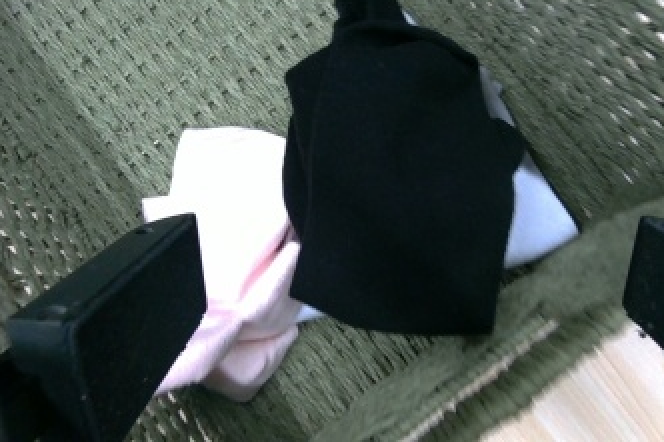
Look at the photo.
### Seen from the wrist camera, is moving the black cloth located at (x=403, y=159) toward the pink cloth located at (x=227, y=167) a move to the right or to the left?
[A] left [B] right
[A] left

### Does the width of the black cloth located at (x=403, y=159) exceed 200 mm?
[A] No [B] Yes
[A] No

